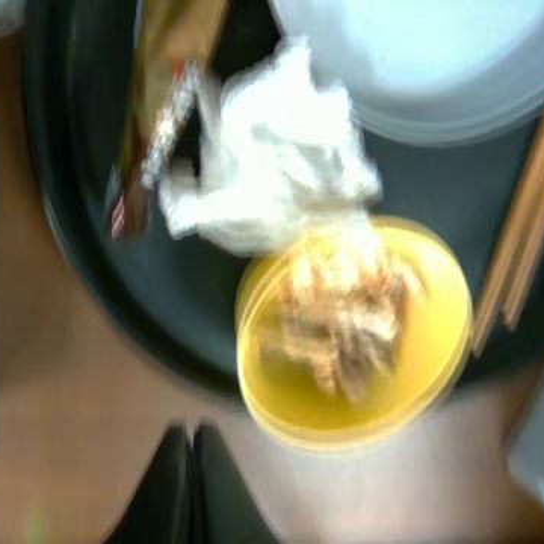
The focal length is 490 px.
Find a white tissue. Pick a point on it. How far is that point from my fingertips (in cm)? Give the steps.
Where the fingertips would meet: at (194, 447), depth ~ 9.5 cm
White tissue: at (289, 180), depth ~ 20.7 cm
Ahead = object depth - fingertip depth = 20.7 - 9.5 = 11.2 cm
Right of the fingertips ~ 3.9 cm
Down from the fingertips ~ -7.3 cm
Straight-line distance = sqrt(ahead**2 + right**2 + down**2) = sqrt(11.2**2 + 3.9**2 + (-7.3)**2) = 13.9 cm
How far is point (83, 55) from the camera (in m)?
0.210
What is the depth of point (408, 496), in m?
0.365
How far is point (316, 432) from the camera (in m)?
0.259
